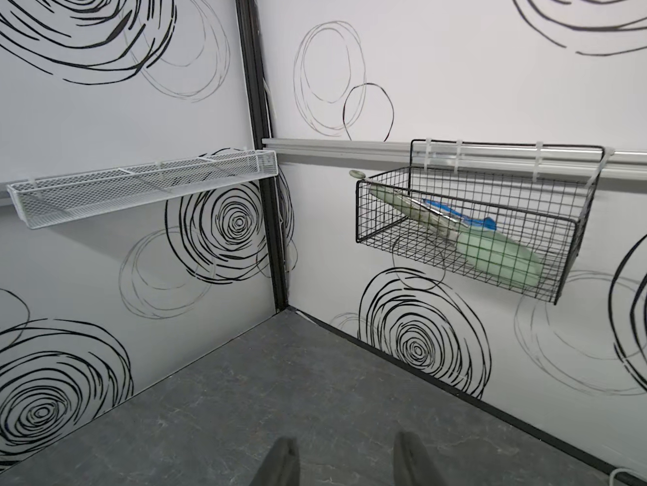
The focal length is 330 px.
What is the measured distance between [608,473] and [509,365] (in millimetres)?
188

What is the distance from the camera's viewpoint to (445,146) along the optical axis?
50.4cm

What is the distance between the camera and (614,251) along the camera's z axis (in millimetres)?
419

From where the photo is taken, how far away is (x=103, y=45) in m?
0.603

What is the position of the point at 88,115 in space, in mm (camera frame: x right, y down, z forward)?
(-398, -203, 602)

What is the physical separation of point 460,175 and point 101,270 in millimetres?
670

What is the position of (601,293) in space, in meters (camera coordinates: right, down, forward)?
(0.400, 0.068, 0.442)

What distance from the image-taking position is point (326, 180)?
773 mm

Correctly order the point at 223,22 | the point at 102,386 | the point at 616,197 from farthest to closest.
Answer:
the point at 223,22 > the point at 102,386 > the point at 616,197

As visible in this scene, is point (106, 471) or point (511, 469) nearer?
point (511, 469)

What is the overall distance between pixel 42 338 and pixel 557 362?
88.2cm

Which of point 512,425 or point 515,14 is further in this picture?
point 512,425

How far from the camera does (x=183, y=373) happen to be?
0.716m

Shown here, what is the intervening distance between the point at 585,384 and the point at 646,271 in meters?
0.192

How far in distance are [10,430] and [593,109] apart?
1.012 metres

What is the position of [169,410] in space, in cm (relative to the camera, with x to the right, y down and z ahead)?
(-28.7, 29.6, 62.4)

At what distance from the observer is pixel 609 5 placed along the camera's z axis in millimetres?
366

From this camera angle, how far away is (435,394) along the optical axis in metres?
0.604

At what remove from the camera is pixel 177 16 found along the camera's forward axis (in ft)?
2.219

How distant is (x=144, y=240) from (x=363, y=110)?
1.655 feet

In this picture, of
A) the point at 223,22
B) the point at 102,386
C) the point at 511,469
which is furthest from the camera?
the point at 223,22

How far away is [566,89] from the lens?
410 mm

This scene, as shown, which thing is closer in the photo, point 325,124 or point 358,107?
point 358,107
